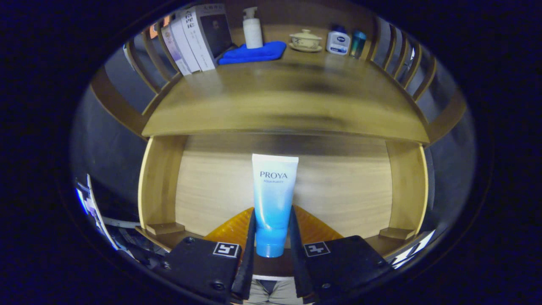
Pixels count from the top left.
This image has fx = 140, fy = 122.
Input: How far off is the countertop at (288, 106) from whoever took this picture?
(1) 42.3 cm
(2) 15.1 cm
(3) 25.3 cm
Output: 2
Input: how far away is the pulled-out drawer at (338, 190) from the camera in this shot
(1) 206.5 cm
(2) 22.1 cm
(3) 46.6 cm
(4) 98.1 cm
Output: 2
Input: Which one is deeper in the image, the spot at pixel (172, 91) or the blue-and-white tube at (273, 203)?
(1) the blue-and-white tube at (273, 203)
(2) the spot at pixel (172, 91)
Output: 2
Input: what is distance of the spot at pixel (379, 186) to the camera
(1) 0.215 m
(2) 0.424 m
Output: 1
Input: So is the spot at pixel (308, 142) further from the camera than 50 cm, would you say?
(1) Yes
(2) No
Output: 2
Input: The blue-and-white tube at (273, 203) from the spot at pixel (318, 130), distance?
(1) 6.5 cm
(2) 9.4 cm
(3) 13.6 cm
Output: 2
